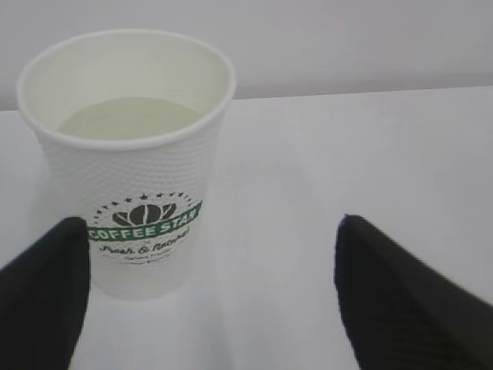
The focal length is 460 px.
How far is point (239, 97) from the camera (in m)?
0.420
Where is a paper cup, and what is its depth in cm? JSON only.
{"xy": [138, 191], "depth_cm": 17.6}
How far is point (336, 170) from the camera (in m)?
0.328
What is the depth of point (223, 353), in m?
0.220
